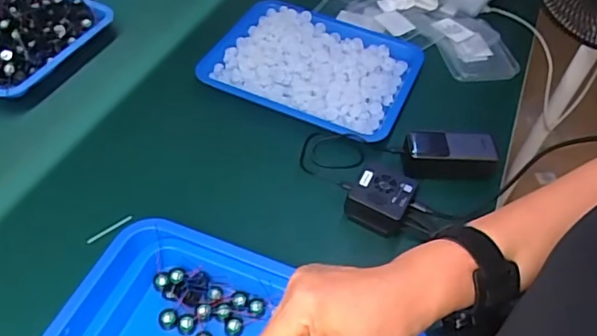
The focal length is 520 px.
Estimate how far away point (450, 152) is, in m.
0.737
